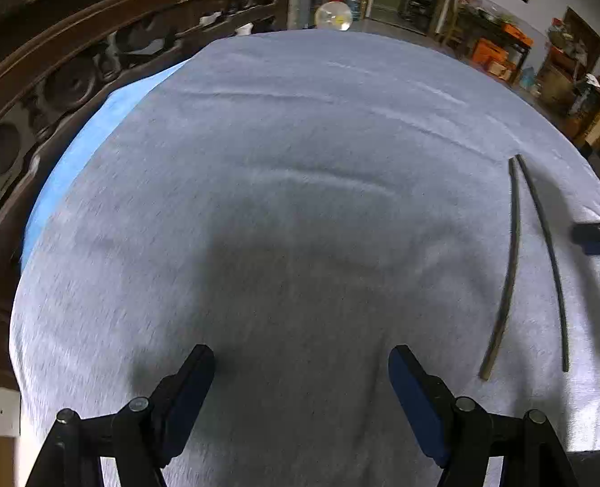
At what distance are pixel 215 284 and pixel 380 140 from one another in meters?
0.17

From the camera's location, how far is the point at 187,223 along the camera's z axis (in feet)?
0.51

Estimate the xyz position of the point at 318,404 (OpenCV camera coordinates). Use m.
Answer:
(0.008, 0.073, 0.111)

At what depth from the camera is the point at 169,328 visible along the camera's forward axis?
0.403ft

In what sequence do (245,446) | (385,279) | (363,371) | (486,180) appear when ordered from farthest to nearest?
(486,180) → (385,279) → (363,371) → (245,446)

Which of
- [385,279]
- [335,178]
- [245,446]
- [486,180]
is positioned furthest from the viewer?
[486,180]

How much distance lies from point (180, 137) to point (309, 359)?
0.19 m

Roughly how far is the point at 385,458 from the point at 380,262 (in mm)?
106

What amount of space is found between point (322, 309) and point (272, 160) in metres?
0.11

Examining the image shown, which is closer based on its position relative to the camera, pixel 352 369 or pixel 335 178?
pixel 352 369

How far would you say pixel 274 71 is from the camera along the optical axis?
0.27 metres

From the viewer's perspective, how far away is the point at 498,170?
0.22m

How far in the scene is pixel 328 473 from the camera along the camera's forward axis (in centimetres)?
9.3

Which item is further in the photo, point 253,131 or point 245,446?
point 253,131

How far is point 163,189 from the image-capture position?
0.550 feet

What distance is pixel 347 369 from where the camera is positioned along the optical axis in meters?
0.12

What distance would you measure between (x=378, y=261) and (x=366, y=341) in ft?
0.16

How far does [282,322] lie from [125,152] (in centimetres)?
18.6

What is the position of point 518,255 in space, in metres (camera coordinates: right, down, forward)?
(0.172, 0.004, 0.168)

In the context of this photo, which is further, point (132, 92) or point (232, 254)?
point (132, 92)

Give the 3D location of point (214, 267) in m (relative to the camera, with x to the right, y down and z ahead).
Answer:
(-0.045, 0.012, 0.142)

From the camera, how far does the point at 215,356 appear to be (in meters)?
0.12

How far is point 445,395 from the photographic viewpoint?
0.07 m
